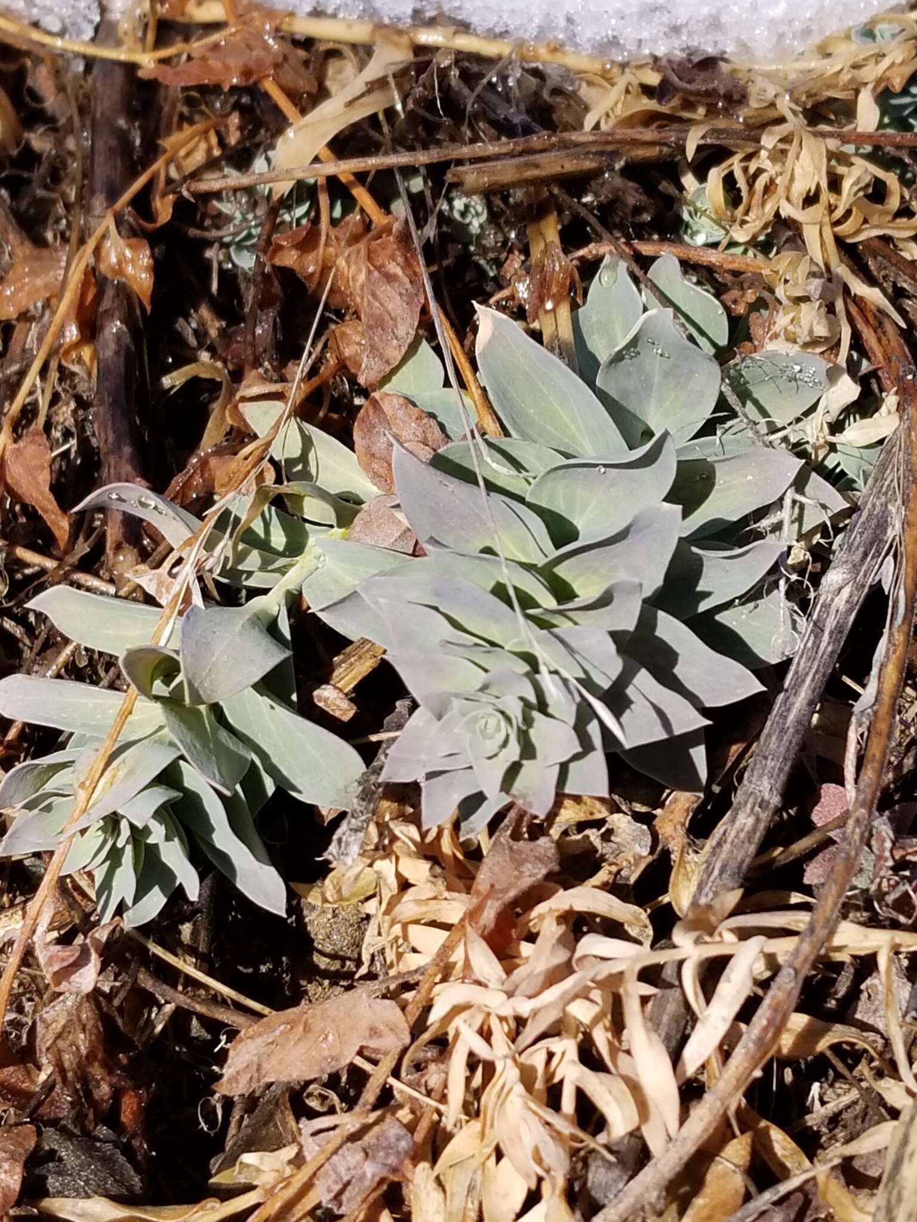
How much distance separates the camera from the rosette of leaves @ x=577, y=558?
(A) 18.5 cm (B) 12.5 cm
(A) 18.5 cm
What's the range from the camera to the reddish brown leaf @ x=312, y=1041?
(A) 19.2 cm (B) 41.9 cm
(A) 19.2 cm
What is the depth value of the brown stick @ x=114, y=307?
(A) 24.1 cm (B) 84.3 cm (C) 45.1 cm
(A) 24.1 cm
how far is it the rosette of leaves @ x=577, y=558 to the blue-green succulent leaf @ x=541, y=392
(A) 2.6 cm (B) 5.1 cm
(A) 2.6 cm
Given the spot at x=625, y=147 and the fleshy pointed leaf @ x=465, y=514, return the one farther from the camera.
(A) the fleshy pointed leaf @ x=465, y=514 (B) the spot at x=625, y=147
(B) the spot at x=625, y=147
